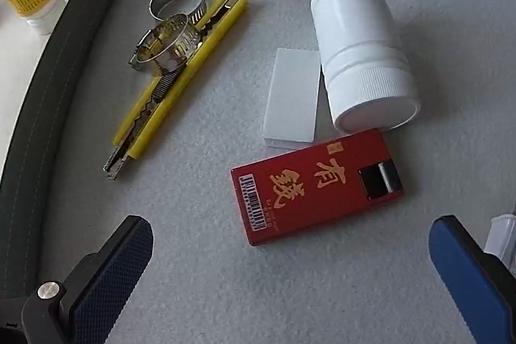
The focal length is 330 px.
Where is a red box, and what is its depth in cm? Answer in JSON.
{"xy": [318, 185], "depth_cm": 13.4}
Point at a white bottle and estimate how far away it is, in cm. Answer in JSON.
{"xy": [363, 53], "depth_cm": 13.0}
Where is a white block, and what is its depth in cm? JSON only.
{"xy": [291, 96], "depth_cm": 15.2}
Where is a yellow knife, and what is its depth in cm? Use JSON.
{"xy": [175, 86], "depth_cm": 15.9}
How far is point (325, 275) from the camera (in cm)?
12.8
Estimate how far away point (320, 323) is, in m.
0.119
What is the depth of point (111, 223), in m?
0.137
